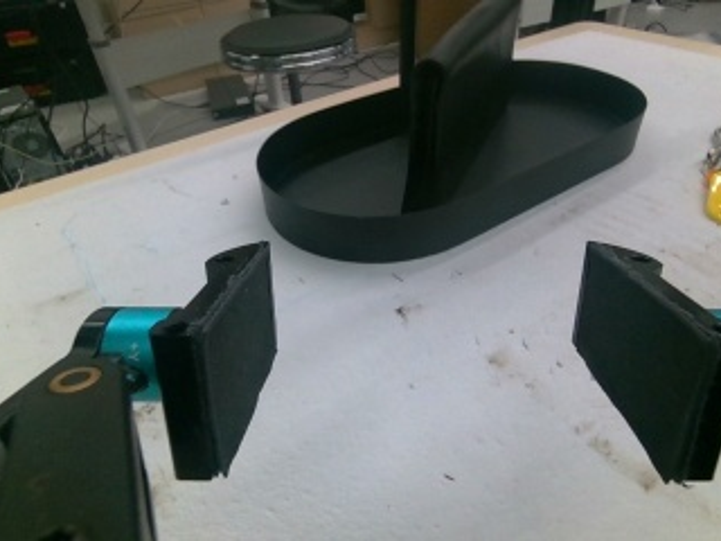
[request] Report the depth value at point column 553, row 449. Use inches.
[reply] about 6.8 inches
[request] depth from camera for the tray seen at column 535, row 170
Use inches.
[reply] about 10.8 inches
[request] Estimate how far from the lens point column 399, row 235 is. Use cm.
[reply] about 25.1 centimeters
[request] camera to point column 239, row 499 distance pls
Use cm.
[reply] about 16.8 centimeters
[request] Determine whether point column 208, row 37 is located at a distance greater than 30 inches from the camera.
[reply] yes
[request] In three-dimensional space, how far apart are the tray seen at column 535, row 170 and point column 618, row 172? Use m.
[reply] about 0.087 meters
